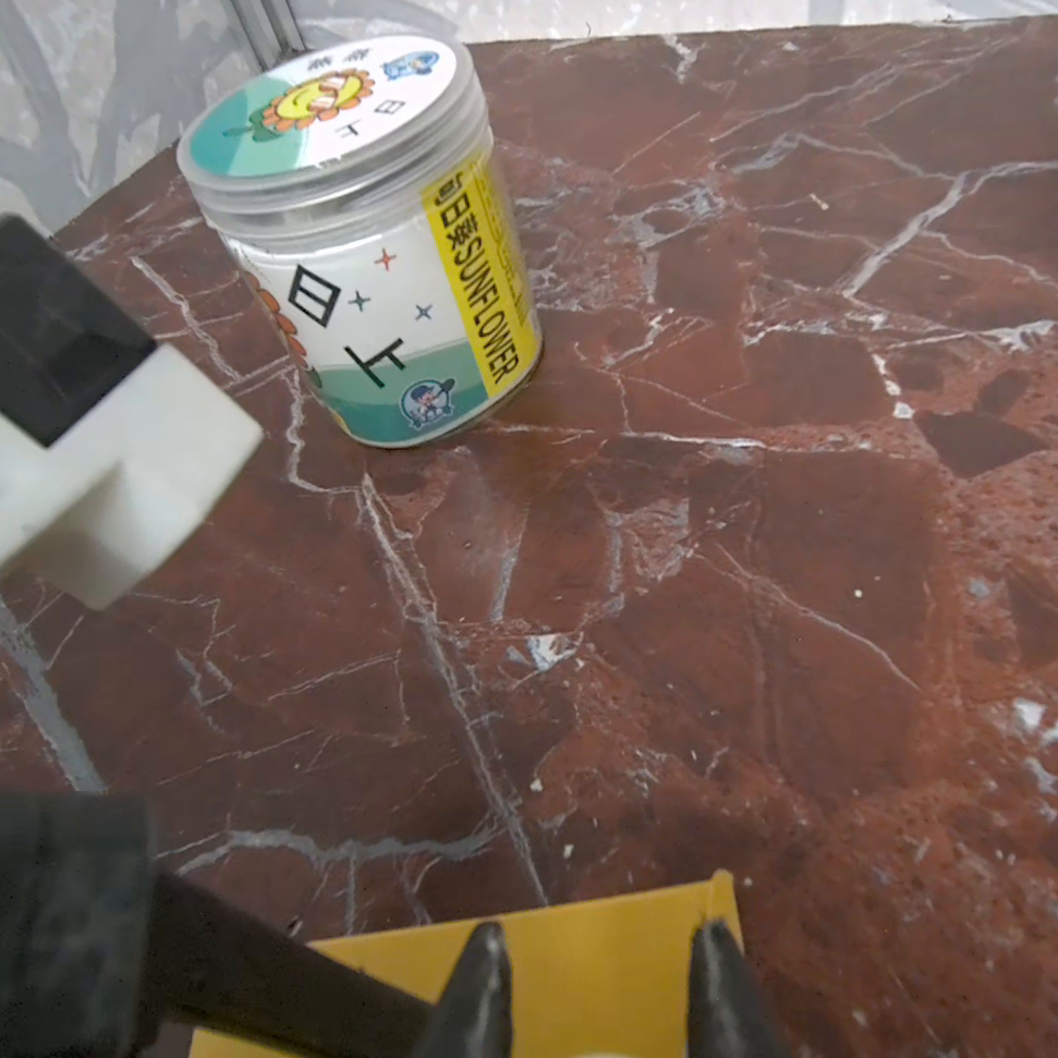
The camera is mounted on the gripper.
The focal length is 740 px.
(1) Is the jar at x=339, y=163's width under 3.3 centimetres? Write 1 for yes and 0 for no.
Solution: 0
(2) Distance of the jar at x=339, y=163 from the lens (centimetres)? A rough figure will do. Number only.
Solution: 18
